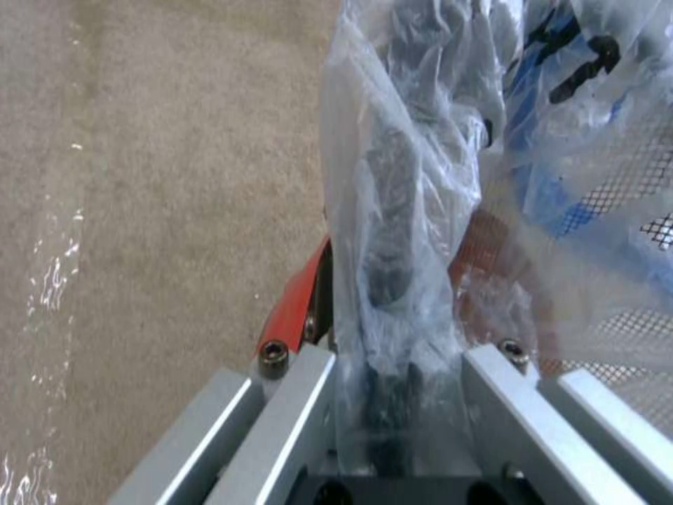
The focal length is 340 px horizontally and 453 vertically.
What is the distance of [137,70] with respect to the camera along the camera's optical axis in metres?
0.537

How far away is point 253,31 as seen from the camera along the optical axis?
0.678m

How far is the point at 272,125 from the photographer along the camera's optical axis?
2.007 ft

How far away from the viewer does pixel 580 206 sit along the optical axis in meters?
0.172

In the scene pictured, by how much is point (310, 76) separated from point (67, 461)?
0.600m

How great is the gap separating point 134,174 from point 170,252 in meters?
0.102

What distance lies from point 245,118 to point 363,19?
53.0cm

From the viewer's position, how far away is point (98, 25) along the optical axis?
0.537 metres

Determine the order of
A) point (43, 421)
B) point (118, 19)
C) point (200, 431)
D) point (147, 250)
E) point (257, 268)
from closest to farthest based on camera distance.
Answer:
point (200, 431) → point (43, 421) → point (147, 250) → point (257, 268) → point (118, 19)

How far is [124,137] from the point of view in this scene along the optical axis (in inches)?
19.19

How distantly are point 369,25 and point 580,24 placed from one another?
3.77 inches

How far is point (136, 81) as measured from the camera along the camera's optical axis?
529 millimetres

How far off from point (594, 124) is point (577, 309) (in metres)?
0.080

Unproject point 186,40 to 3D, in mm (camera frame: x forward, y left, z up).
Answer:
(602, 263, 278)

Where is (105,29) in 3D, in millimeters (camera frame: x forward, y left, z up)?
(540, 366, 263)

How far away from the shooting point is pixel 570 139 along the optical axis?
15.6cm

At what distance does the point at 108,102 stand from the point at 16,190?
5.88 inches

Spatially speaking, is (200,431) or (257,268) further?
(257,268)

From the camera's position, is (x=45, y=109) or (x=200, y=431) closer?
(x=200, y=431)

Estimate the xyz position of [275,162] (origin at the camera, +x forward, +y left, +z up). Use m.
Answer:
(0.585, 0.103, 0.112)

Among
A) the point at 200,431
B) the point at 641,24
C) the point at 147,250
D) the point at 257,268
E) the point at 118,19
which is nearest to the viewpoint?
the point at 200,431

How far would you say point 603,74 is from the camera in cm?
14.2

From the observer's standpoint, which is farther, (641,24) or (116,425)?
(116,425)
